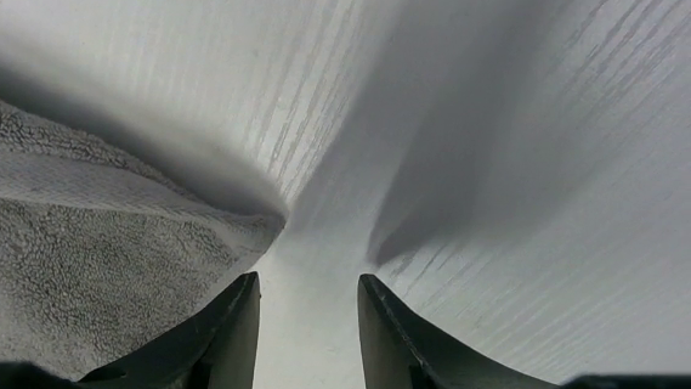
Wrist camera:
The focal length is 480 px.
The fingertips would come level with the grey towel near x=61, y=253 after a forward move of 21 millimetres.
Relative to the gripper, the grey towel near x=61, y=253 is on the left.
